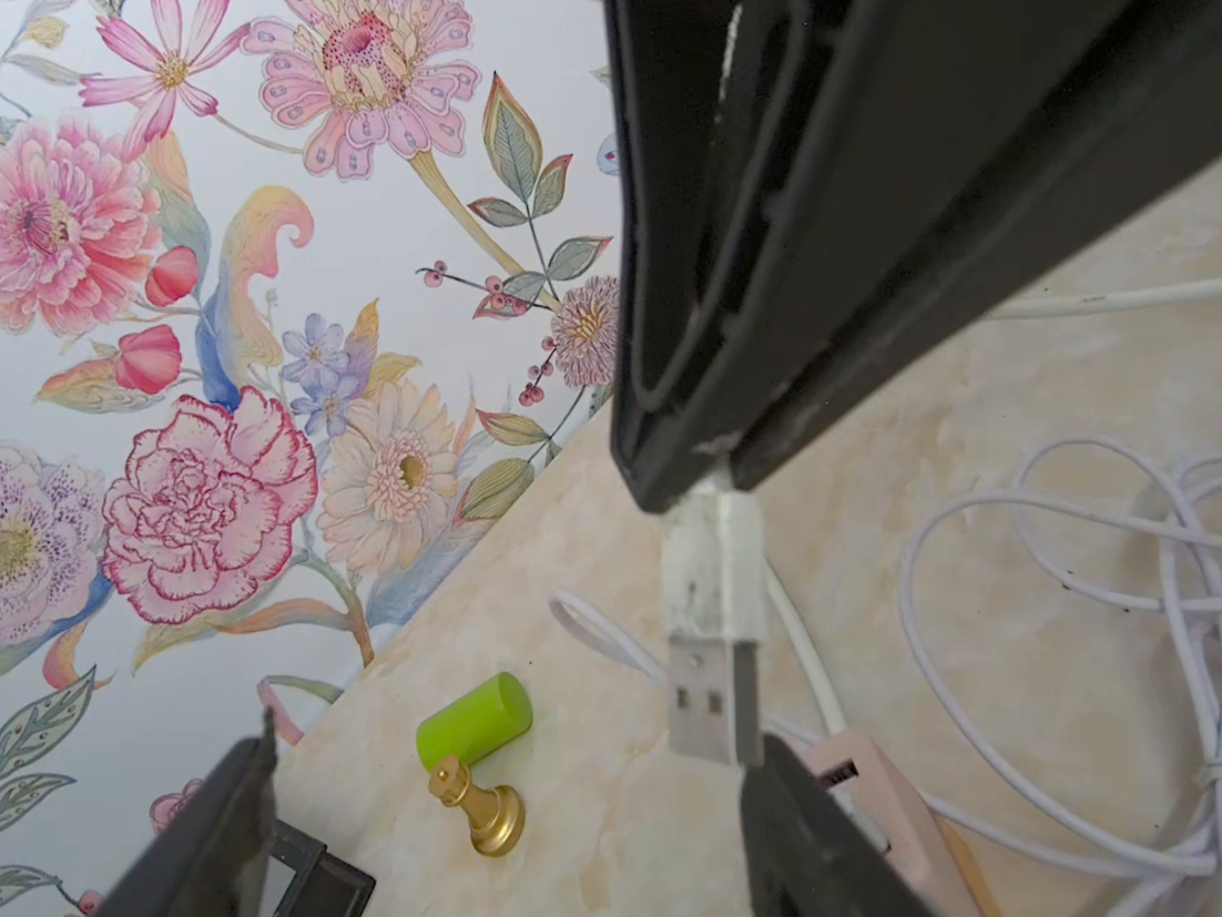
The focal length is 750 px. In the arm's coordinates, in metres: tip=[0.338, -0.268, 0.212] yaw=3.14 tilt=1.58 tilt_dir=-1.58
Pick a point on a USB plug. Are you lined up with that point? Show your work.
USB plug: at (711, 632)
Spot straight below the gripper: below the picture
Error right in the picture ~ 0.032 m
Error up in the picture ~ -0.001 m
Picture right, in the arm's axes = (cos(yaw), sin(yaw)) = (cos(3.14), sin(3.14)) = (-1.000, 0.002)
Picture up, in the arm's axes = (-sin(yaw), cos(yaw)) = (-0.002, -1.000)
Move = error right * picture right + error up * picture up = 0.032 * (-1.000, 0.002) + (-0.001) * (-0.002, -1.000) = (-0.032, 0.001) m
Target = tip + move = (0.338, -0.268) + (-0.032, 0.001) = (0.306, -0.267) m
Distance to move = sqrt((-0.032)**2 + 0.001**2) = 0.032 m
Lined up (within 0.02 m)? 0.032 >= 0.02, so no
